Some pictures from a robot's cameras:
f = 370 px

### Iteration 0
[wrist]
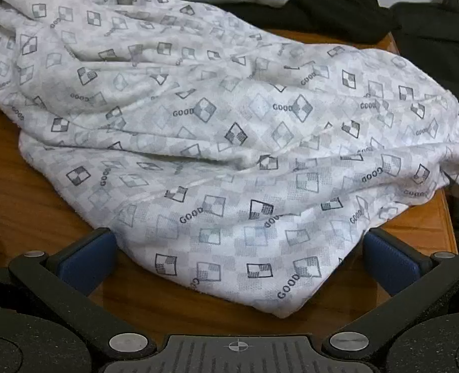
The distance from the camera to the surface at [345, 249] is 167 mm.
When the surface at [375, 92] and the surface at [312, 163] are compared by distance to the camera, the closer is the surface at [312, 163].

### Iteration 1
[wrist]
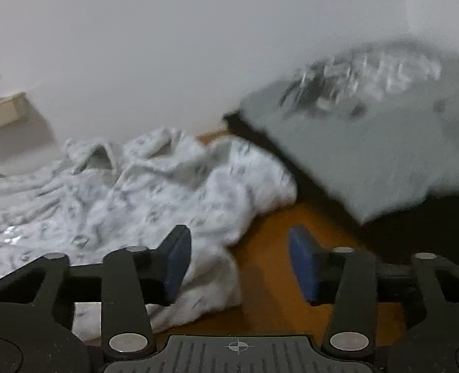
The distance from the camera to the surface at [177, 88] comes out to 452 mm.
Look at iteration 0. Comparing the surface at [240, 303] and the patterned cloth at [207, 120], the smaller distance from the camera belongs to the surface at [240, 303].

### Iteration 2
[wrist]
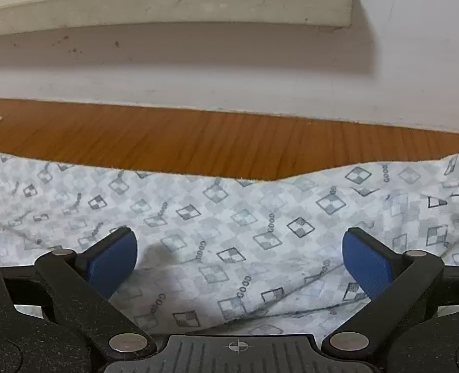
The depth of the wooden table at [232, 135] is 283 mm.
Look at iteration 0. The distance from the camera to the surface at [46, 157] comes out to 201 mm.
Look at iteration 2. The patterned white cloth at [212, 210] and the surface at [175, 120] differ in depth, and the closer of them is the patterned white cloth at [212, 210].
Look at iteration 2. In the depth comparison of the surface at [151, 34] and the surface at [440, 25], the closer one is the surface at [440, 25].
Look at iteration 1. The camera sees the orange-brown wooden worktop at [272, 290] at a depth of 197 mm.
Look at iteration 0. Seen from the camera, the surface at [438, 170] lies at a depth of 201 mm.
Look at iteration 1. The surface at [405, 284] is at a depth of 83 mm.
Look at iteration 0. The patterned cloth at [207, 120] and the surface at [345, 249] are 99 mm apart.
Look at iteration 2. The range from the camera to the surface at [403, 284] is 80 mm.
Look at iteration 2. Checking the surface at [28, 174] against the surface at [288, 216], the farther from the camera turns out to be the surface at [28, 174].
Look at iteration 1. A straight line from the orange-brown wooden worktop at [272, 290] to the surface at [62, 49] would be 368 mm long.
